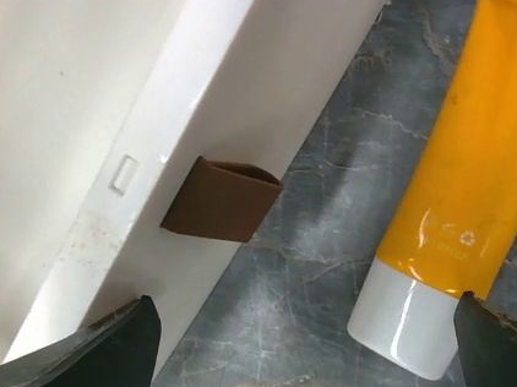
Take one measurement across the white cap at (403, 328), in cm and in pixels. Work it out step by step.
Real size ~ 2.5 cm
Edges: (389, 357), (425, 285)
Size in pixels = sqrt((425 - 389)**2 + (357 - 285)**2) = 80 px
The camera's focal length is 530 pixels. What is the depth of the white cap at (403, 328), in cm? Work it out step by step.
Distance from the camera = focal length * real size / size in pixels = 530 * 2.5 / 80 = 16.6 cm
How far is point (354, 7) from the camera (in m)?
0.151
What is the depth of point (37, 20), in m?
0.197
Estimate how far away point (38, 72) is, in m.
0.200
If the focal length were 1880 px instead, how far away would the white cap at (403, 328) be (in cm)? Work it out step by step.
Distance from the camera = focal length * real size / size in pixels = 1880 * 2.5 / 80 = 58.8 cm
